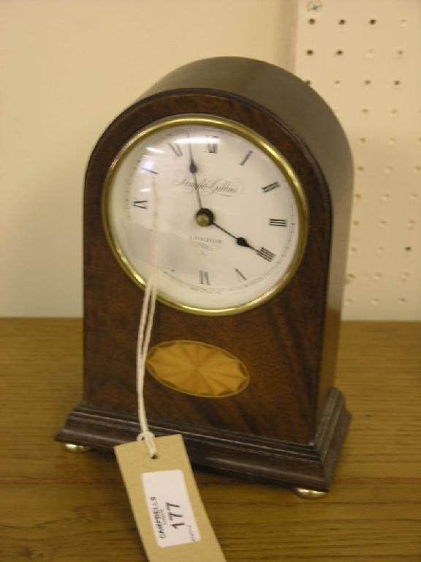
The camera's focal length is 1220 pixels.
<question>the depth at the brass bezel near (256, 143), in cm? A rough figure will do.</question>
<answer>About 61 centimetres.</answer>
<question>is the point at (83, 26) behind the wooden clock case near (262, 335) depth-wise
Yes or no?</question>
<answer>Yes.</answer>
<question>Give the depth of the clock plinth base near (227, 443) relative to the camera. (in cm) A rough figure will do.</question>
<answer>About 66 centimetres.</answer>
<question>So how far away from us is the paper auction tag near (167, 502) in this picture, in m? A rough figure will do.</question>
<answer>About 0.62 metres.</answer>
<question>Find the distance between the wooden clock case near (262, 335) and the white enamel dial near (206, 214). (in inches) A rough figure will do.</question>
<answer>About 3 inches.</answer>
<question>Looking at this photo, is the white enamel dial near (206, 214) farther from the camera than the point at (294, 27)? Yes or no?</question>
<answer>No.</answer>
